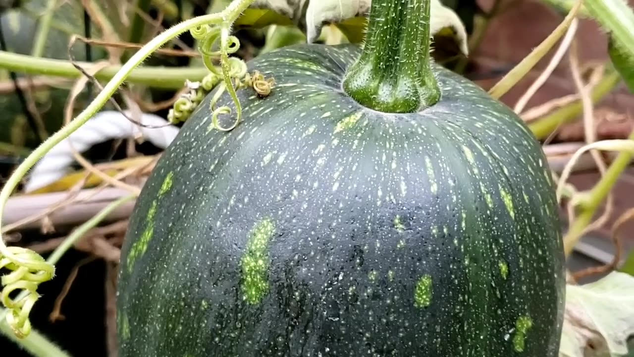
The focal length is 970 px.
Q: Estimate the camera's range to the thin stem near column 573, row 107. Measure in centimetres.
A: 54.2 centimetres, roughly.
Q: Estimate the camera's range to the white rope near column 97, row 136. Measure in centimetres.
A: 49.4 centimetres, roughly.
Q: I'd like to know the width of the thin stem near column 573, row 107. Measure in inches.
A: 0.3 inches
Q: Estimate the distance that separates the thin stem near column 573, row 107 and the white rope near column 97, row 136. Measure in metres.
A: Best guess: 0.261 metres.
